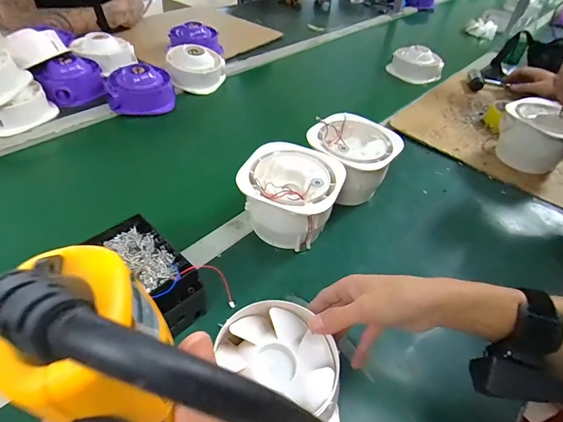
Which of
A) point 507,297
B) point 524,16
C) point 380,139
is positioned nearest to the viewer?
point 507,297

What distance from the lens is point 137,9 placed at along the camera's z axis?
3.448 feet

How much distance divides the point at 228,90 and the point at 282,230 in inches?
44.73

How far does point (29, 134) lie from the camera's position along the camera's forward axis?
2.233 feet

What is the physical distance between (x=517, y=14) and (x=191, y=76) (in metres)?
1.52

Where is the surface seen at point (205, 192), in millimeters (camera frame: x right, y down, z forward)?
(-231, -56, 1065)

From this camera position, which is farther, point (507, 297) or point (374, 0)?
point (374, 0)

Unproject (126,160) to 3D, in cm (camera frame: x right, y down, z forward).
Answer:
(-39.2, -12.9, 88.7)

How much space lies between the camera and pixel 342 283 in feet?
1.21

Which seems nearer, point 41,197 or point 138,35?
point 41,197

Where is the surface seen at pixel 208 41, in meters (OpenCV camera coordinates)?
(-0.209, -0.488, 1.006)

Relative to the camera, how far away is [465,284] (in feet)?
1.03

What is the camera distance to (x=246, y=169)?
0.50 metres

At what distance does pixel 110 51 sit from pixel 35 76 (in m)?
0.19

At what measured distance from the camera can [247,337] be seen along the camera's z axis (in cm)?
33.6

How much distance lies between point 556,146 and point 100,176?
975 mm

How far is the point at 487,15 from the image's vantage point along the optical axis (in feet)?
5.63

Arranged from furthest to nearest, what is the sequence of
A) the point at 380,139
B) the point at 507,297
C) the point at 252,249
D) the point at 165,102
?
1. the point at 165,102
2. the point at 380,139
3. the point at 252,249
4. the point at 507,297

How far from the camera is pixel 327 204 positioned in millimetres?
462

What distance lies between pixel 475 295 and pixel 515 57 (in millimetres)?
1405

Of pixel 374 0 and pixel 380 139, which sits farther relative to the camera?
pixel 374 0

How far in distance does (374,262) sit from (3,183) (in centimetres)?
78.9

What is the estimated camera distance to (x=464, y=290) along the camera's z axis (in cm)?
31.0
